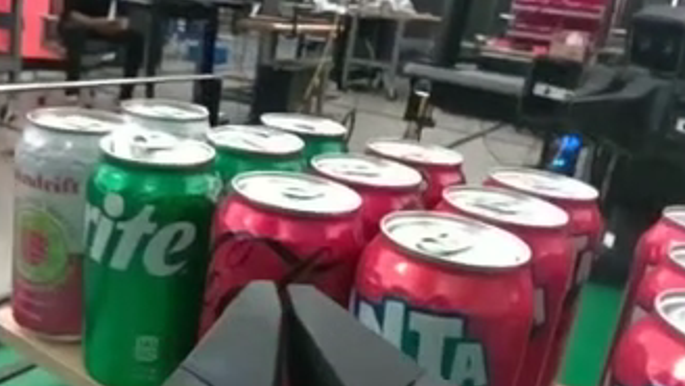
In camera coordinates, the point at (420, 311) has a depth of 241 mm.
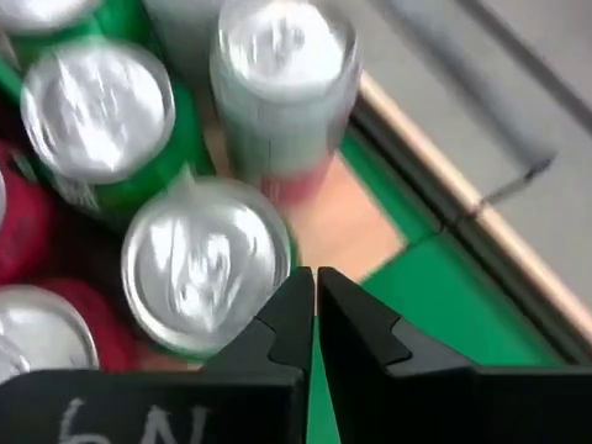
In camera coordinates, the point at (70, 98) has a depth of 145 mm.
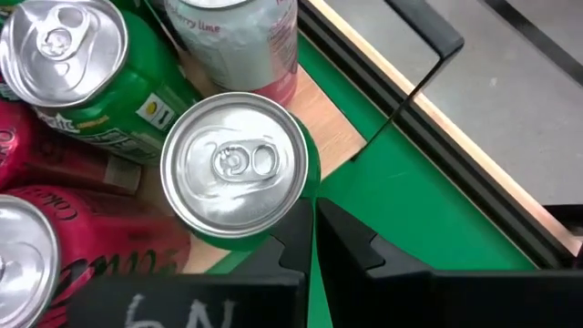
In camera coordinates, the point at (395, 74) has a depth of 289 mm.
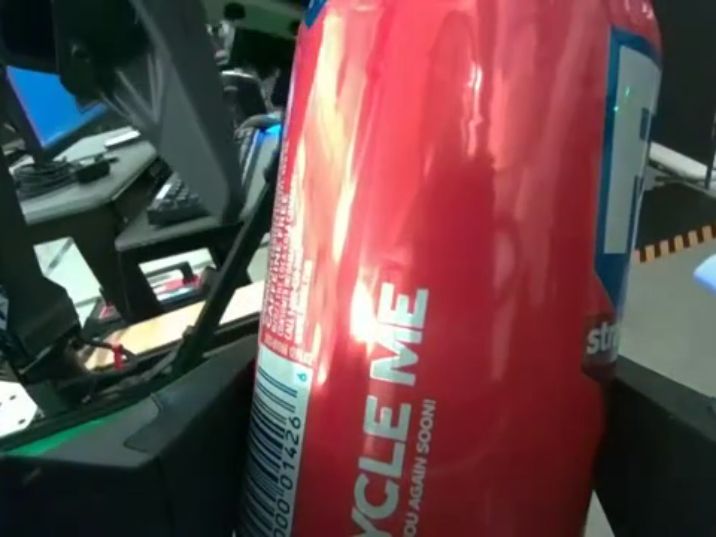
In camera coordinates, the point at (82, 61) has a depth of 136 mm.
